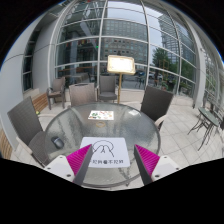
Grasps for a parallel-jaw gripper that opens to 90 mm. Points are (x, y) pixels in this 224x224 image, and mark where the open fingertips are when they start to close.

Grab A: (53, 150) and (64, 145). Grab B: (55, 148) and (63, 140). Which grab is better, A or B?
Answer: B

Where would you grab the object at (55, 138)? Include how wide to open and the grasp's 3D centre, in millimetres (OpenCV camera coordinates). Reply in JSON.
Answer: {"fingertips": [[52, 144], [63, 140]], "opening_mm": 80, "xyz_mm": [-338, 193, 440]}

